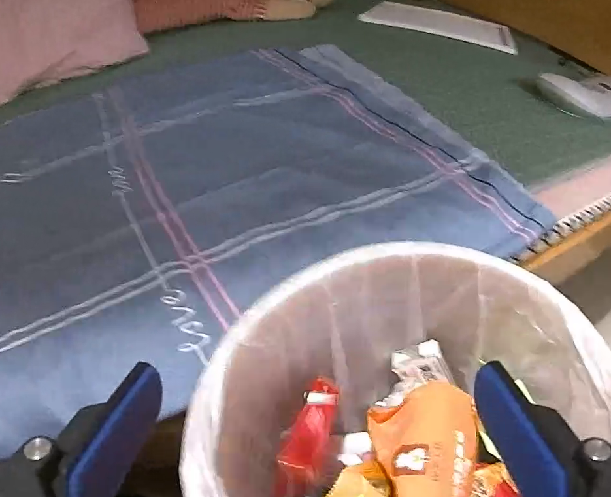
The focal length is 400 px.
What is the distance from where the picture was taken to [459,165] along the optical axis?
504mm

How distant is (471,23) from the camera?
47.41 inches

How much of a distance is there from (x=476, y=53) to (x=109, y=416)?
1.15 m

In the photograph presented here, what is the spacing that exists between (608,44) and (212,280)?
137.5cm

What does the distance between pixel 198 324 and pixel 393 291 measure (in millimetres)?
163

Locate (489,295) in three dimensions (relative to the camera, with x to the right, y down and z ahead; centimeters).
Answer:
(13.8, 3.5, 27.7)

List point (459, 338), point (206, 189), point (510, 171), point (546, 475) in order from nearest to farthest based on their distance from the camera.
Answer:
point (546, 475) → point (459, 338) → point (206, 189) → point (510, 171)

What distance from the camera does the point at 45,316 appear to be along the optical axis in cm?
32.3

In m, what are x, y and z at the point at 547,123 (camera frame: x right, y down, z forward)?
(0.463, -0.244, 0.646)

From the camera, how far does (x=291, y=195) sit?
453 millimetres

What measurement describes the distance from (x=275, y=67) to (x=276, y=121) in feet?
0.82

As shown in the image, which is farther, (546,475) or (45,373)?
(45,373)

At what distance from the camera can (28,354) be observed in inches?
11.57

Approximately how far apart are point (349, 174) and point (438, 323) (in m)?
0.24

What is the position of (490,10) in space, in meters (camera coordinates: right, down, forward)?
(0.738, -0.965, 1.290)

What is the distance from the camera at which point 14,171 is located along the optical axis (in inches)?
19.93

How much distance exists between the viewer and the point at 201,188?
1.517 feet

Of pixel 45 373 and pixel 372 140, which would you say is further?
pixel 372 140

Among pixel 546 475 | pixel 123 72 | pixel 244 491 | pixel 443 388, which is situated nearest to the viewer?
pixel 546 475

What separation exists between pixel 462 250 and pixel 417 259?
36 mm

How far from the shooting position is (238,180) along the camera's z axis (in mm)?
473

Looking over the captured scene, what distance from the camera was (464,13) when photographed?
4.441ft

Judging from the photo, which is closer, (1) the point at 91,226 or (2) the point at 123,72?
(1) the point at 91,226
